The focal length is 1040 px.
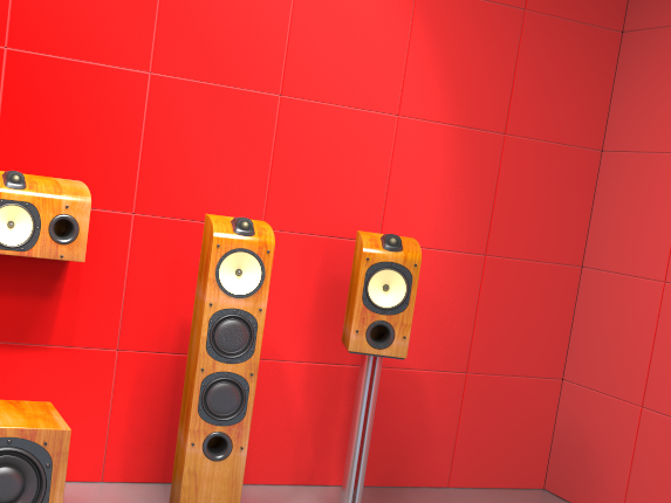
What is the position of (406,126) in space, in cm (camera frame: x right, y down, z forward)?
(28, -49, 413)

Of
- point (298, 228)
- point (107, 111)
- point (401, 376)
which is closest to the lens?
point (107, 111)

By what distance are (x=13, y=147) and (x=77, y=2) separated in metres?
0.54

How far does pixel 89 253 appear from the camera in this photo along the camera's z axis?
364 centimetres

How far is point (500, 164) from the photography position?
4.34 meters

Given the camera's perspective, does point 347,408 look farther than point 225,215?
Yes

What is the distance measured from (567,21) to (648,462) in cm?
181

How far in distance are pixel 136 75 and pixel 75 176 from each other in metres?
0.41

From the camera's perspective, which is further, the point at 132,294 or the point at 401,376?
the point at 401,376

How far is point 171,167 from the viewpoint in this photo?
374 cm

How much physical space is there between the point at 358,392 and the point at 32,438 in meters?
1.17

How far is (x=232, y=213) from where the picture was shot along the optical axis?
386cm

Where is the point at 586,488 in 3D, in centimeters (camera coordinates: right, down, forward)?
(105, 100, 438)

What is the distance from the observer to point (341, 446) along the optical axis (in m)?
4.16

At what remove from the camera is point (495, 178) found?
4.34 metres

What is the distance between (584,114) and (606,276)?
0.69m

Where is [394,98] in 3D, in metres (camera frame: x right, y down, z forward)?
(0.22, -0.59, 4.09)

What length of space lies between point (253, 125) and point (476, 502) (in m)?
1.78

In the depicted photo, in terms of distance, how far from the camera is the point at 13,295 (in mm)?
3544

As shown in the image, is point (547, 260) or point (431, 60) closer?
point (431, 60)

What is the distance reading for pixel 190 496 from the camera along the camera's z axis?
3.35m

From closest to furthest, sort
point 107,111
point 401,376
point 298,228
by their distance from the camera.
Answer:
1. point 107,111
2. point 298,228
3. point 401,376

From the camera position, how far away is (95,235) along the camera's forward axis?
365 cm
